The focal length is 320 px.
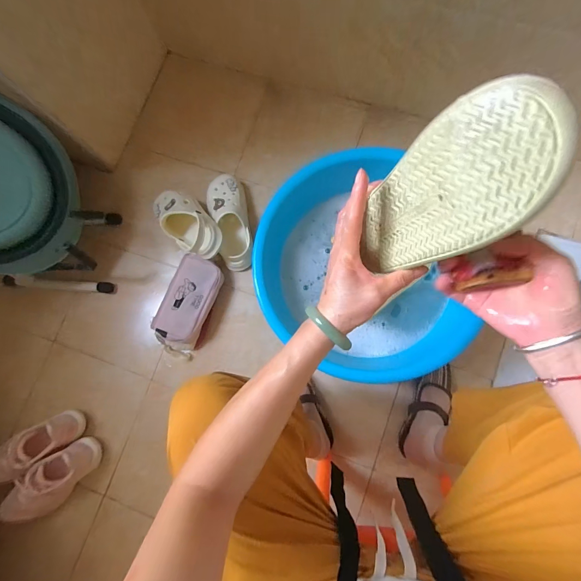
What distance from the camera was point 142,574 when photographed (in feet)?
0.757

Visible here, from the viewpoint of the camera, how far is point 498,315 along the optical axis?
31.4cm

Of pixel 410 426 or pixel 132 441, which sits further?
pixel 132 441

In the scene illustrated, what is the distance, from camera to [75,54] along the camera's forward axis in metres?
0.746

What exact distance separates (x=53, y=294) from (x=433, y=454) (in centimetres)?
101.9

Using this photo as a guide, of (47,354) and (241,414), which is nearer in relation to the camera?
(241,414)

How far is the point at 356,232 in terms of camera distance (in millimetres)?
313

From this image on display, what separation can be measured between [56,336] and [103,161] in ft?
1.654

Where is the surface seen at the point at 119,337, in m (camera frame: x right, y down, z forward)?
(-0.473, 0.130, 0.885)

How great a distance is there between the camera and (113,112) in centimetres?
87.2

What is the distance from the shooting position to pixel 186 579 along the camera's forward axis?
22.8 cm

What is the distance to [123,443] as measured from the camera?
822 mm

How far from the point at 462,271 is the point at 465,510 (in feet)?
1.072

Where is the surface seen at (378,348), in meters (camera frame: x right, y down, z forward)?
(0.207, 0.137, 0.746)

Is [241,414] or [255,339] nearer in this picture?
[241,414]

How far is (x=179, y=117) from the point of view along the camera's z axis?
0.924 meters

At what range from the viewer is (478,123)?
21.7 cm

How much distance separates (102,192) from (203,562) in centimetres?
97.2

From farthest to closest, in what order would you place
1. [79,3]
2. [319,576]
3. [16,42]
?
1. [79,3]
2. [16,42]
3. [319,576]

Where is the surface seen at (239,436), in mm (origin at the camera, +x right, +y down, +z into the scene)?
(-51, 144, 316)

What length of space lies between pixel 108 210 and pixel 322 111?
2.244 feet

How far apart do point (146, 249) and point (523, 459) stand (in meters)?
0.923

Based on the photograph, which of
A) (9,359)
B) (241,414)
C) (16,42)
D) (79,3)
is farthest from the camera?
(9,359)
